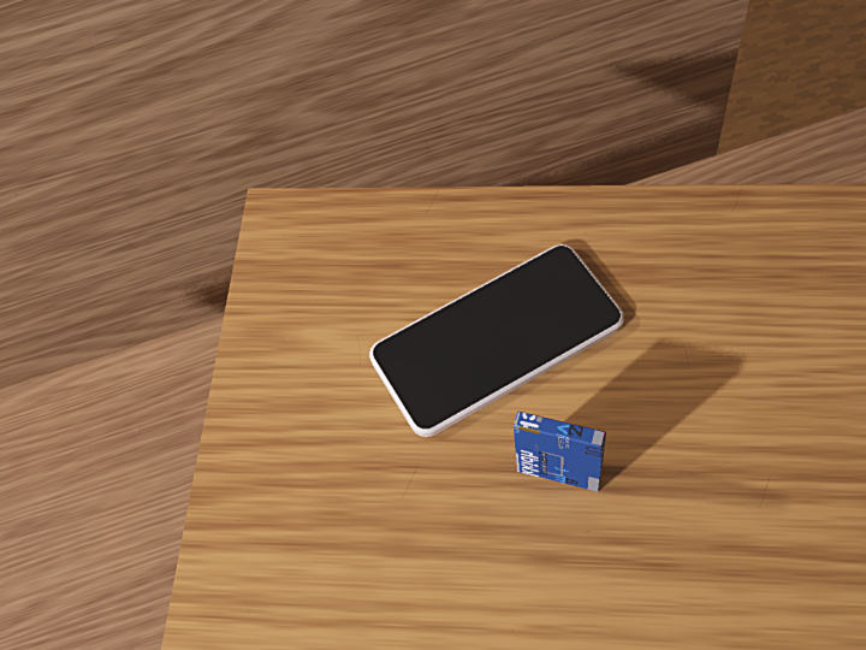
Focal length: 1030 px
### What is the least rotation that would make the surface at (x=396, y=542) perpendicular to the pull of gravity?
Around 0°.

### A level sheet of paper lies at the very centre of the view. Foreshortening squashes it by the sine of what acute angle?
Around 60°.

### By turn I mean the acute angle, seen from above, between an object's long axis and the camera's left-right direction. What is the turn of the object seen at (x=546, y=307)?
Around 29°.

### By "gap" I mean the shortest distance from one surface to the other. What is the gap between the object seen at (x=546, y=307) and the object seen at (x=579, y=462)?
Around 3.9 cm.

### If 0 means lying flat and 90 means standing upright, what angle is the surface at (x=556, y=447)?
Around 90°.

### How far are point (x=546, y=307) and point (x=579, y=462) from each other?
Around 12.0 cm.

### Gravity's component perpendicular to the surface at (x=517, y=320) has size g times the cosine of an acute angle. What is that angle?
Around 0°.

